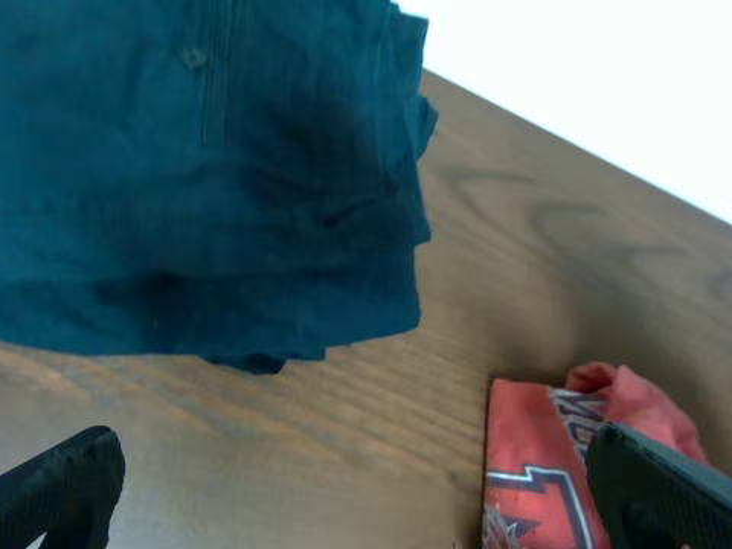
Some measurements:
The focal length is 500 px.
* **the surface at [696, 205] depth from viewpoint:** 56.9 cm.
* **deeper object, the surface at [69, 502] vs the surface at [378, 371]:** The surface at [378, 371].
* **3D distance between the surface at [696, 205] and the surface at [69, 502]:** 66.0 cm.
* **the surface at [362, 22] observed depth:** 30.0 cm.
* **the surface at [502, 235] camera depth:** 44.4 cm.
* **depth at the surface at [595, 35]:** 40.3 cm.
